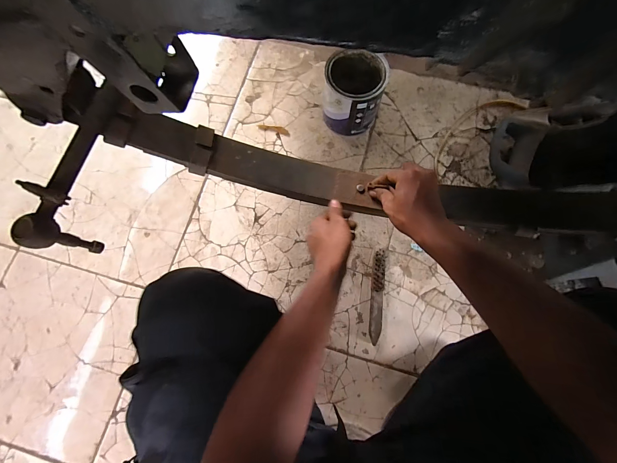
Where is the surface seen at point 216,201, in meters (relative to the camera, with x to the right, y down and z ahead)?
(-0.244, -0.080, 0.743)

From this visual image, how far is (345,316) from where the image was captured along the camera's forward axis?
672mm

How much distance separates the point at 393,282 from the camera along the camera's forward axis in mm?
690

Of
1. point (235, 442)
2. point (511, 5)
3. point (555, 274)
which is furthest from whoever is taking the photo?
point (555, 274)

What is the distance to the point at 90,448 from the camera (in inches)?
23.83

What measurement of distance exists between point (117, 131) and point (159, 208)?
0.387 metres

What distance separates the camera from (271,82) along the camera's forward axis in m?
0.803

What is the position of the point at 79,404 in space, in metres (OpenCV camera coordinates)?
(-0.511, 0.385, 0.624)

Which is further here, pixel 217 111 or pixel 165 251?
pixel 217 111

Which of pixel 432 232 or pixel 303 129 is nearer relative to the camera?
pixel 432 232

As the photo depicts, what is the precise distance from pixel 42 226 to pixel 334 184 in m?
0.397

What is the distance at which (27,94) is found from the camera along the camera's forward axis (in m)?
0.296

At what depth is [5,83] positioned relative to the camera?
0.283m

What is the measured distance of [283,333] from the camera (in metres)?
0.310

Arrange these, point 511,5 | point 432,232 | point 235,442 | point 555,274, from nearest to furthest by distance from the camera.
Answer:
1. point 511,5
2. point 235,442
3. point 432,232
4. point 555,274

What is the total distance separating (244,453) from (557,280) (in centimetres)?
80.4

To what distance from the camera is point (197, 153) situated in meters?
0.433

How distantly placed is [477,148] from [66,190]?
2.842ft

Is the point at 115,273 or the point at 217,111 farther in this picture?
the point at 217,111

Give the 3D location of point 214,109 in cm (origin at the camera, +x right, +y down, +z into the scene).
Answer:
(-26.7, -34.4, 79.1)

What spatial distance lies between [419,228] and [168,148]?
0.378 metres

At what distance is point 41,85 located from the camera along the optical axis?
0.911 feet

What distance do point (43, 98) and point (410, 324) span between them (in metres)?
0.732
